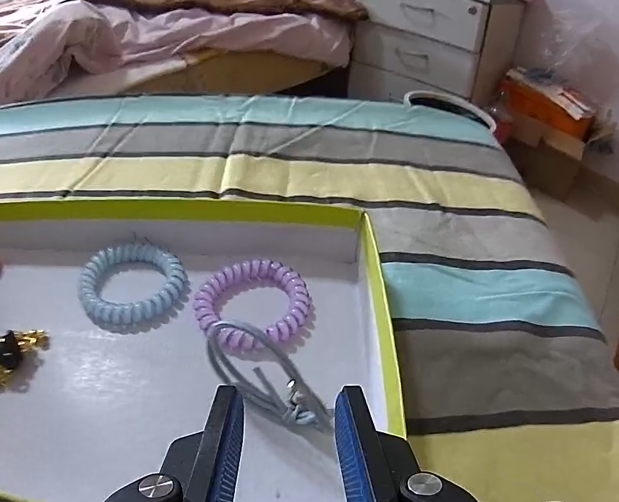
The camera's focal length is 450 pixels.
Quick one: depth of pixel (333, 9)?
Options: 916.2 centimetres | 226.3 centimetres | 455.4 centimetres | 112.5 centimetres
112.5 centimetres
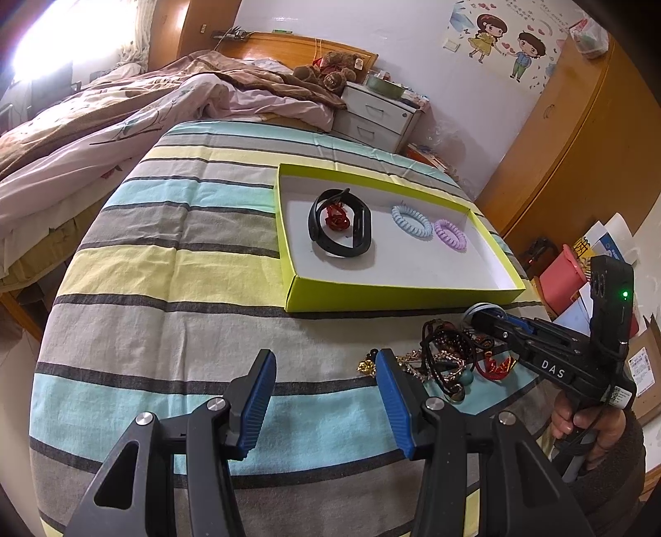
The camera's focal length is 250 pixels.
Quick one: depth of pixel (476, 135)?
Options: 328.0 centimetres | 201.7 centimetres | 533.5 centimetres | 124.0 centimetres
124.0 centimetres
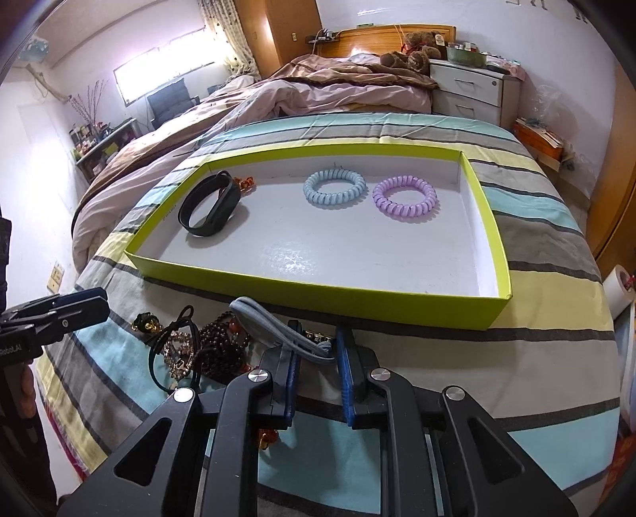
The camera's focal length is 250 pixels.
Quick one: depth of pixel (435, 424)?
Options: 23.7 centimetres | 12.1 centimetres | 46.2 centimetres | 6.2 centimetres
6.2 centimetres
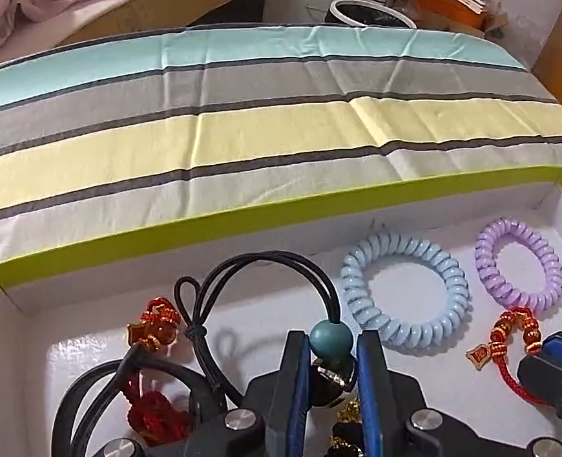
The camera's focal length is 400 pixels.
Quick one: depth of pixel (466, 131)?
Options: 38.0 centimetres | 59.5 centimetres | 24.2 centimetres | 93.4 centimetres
24.2 centimetres
